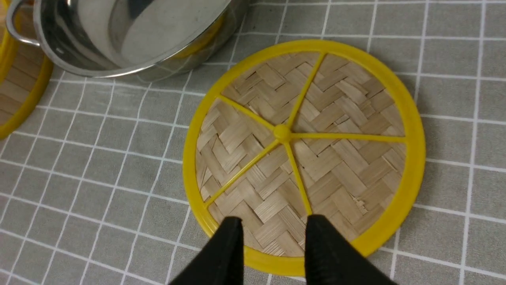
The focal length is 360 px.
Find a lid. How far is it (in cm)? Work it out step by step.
Pixel: (336, 166)
Opposite edges: (186, 192), (421, 119)
Size in the image = √((421 − 186)² + (192 − 119)²) = 246 px
Actual size ≈ 22.3 cm
Depth = focal length × actual size / size in the image = 360 × 22.3 / 246 = 32.6 cm
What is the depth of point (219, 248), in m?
0.09
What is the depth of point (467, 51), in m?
0.32
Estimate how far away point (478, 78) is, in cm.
30.7
